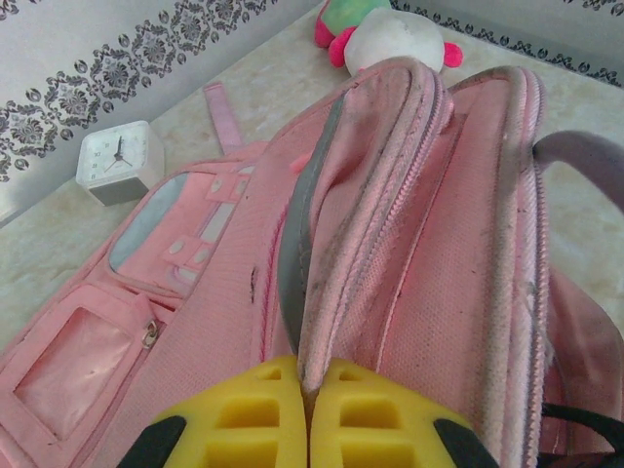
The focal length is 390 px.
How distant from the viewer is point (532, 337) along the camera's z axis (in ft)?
0.258

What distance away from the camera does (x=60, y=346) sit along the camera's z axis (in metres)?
0.304

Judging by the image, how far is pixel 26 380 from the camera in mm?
289

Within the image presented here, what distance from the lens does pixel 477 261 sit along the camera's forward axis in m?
0.092

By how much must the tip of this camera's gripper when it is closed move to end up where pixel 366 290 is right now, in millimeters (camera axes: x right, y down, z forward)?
(15, -21, 5)

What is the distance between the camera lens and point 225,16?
52.9cm

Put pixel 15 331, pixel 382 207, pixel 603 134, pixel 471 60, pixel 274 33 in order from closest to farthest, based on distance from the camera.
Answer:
pixel 382 207, pixel 15 331, pixel 603 134, pixel 471 60, pixel 274 33

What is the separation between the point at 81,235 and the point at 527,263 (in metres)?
0.455

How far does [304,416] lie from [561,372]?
0.832 ft

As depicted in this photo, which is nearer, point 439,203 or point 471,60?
point 439,203

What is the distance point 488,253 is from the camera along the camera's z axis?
91 millimetres

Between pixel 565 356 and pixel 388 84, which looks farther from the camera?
pixel 565 356

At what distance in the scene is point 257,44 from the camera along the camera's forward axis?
1.951 feet

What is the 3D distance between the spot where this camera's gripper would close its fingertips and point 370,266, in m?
0.031

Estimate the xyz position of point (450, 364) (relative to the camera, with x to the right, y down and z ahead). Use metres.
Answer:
(0.032, 0.028, 0.084)

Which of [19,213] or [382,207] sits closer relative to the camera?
[382,207]

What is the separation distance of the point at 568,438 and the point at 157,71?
560mm

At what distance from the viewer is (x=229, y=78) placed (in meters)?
0.549

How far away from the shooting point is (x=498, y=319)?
0.270ft

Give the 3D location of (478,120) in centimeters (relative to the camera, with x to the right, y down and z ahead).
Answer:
(5.2, -3.5, 11.6)

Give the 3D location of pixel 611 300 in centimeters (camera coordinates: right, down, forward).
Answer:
(26.6, 5.5, 33.0)

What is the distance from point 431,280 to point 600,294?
1.083 feet

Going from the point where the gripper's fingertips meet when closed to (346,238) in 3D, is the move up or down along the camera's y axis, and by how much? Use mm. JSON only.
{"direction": "up", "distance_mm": 34}

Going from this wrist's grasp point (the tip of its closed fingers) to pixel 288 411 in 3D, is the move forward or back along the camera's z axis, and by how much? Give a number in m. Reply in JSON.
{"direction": "back", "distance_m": 0.028}

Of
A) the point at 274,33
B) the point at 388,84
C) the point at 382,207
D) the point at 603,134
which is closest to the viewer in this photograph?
the point at 382,207

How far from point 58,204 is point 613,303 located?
585mm
